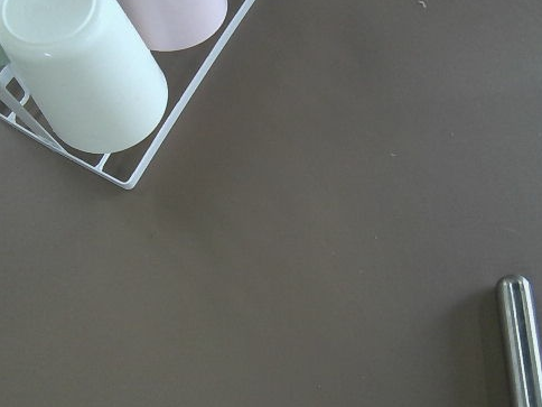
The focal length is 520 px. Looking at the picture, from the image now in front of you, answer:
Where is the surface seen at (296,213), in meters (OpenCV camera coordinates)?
(0.019, 0.008, 0.398)

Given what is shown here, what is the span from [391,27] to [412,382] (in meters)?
0.285

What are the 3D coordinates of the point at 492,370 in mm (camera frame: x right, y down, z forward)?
(160, 121, 374)

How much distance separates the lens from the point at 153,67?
306 mm

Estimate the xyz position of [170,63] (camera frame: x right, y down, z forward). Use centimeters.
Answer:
(-8.1, -11.3, 42.4)

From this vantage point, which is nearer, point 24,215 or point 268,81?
point 24,215

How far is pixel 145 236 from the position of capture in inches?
15.30

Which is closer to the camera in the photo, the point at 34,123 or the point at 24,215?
the point at 34,123

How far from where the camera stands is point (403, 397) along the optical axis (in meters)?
0.367

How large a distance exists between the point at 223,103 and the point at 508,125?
231 mm

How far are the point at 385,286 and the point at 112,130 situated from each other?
0.729 feet

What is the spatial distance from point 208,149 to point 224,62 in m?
0.076

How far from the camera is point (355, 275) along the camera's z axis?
38.8 centimetres

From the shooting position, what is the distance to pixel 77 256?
38.3 cm

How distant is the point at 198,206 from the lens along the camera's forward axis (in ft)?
1.299

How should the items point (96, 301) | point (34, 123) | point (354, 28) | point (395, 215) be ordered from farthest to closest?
point (354, 28) → point (395, 215) → point (96, 301) → point (34, 123)

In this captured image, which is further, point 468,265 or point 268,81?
point 268,81

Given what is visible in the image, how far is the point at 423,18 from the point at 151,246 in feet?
0.964

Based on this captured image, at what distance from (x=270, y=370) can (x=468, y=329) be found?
14.8cm

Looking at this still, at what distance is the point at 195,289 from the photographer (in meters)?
0.380

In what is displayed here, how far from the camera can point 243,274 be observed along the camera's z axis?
0.384 meters

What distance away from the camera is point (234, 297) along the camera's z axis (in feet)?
1.246

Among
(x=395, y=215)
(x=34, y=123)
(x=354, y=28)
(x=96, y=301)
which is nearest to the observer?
(x=34, y=123)
